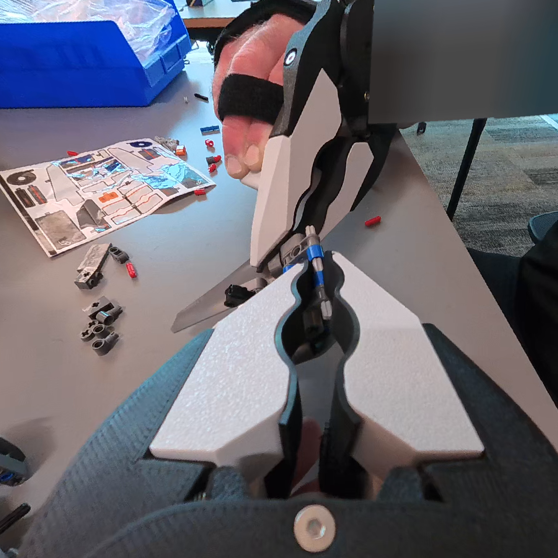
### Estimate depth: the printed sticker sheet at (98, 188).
around 0.365 m

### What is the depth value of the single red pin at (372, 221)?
around 0.289 m

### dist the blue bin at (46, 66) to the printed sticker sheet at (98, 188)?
around 0.278 m

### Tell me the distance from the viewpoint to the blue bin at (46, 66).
around 0.512 m

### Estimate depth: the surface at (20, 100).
around 0.559 m

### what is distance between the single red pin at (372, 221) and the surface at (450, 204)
around 0.974 m

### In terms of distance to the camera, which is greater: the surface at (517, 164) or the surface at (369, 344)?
the surface at (517, 164)

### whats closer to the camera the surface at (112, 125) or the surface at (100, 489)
the surface at (100, 489)

